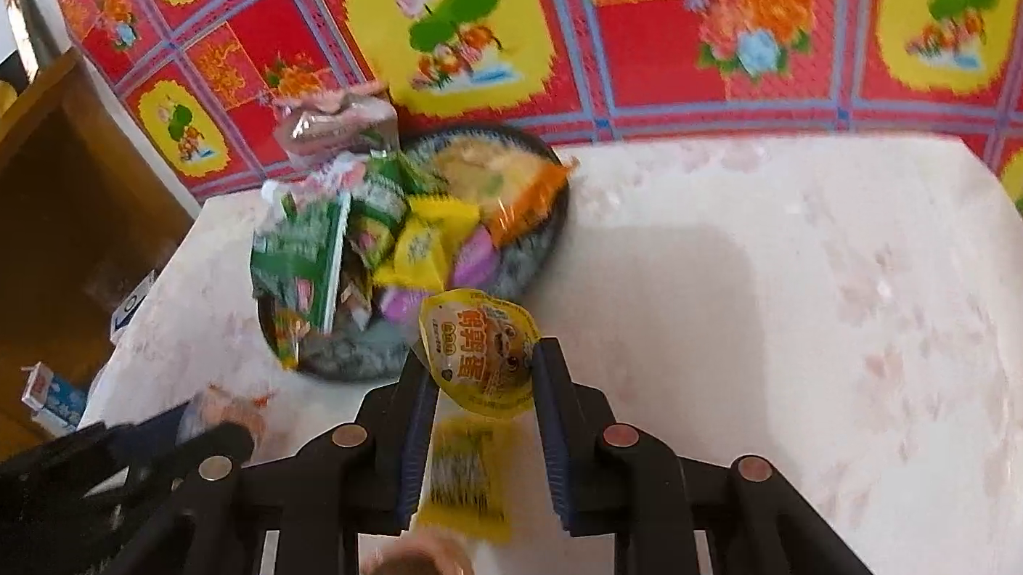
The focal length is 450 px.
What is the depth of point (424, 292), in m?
0.180
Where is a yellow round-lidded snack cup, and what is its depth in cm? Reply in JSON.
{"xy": [483, 355], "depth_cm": 11.2}
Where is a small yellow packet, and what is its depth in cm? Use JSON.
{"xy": [469, 475], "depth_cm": 12.6}
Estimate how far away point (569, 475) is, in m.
0.071
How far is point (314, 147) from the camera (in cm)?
23.9
